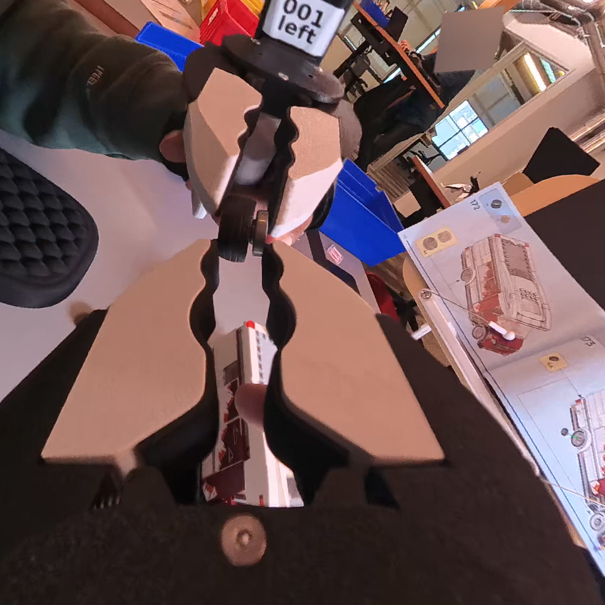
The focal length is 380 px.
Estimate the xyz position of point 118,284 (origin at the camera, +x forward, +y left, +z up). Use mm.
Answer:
(333, 171, 18)

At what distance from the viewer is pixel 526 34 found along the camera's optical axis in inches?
189.00

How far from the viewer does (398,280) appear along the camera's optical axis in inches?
146.17

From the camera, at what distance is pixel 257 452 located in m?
0.268

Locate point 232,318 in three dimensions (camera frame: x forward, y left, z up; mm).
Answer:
(438, 84, -16)

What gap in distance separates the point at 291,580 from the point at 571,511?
0.447 metres

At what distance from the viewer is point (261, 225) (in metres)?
0.133

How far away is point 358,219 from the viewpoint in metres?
0.778

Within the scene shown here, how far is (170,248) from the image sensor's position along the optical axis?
41.4cm

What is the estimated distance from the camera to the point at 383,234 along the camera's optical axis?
0.821m

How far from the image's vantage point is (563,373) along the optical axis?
41.9cm

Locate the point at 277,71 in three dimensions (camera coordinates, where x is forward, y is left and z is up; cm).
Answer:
(19.0, 1.4, 12.1)

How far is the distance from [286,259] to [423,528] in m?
0.074

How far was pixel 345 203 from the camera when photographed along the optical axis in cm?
73.5

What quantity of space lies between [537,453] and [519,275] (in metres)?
0.180

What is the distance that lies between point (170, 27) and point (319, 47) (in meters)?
0.690

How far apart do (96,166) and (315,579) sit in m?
0.448
